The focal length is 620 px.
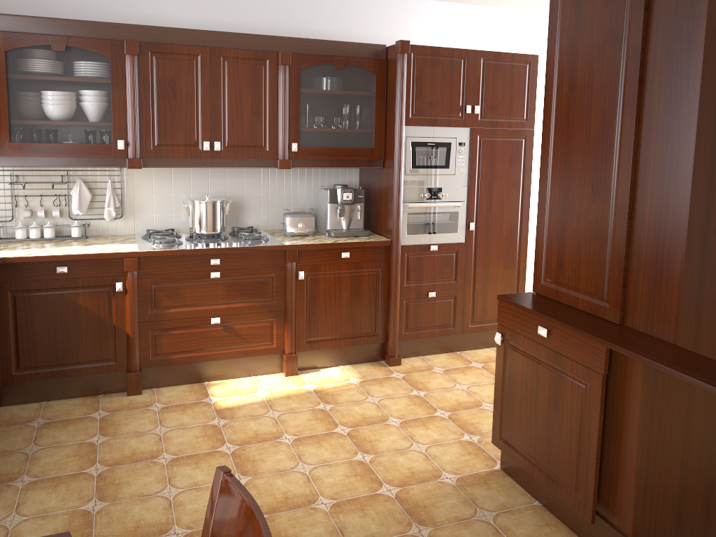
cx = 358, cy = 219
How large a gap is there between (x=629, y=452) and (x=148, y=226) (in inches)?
119

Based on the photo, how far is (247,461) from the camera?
9.07 ft

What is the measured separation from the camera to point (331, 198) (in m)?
3.98

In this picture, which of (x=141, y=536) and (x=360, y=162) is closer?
(x=141, y=536)

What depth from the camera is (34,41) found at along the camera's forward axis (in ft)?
10.4

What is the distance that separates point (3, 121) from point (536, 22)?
373cm

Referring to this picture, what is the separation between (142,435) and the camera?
2.99 meters

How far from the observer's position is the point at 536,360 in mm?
2411

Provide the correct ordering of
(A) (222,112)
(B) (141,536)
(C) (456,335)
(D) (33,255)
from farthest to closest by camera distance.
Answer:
(C) (456,335) → (A) (222,112) → (D) (33,255) → (B) (141,536)

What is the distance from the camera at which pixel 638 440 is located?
2.02m

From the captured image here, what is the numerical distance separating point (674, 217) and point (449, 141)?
210cm

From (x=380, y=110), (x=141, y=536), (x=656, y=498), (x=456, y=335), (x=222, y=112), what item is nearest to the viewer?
(x=656, y=498)

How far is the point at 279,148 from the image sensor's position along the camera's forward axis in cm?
371

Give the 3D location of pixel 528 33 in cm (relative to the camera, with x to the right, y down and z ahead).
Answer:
(132, -143, 478)

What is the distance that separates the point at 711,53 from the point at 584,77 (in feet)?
1.62

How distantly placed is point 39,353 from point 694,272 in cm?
310

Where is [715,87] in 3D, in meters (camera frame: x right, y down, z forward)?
(1.12, -0.41, 1.94)

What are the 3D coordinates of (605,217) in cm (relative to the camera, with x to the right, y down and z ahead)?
(91, 0, 227)

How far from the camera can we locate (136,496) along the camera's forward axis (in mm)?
2481

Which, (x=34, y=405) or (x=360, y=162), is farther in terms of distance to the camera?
(x=360, y=162)

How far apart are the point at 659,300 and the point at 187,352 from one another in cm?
254

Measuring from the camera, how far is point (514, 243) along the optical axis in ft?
14.1
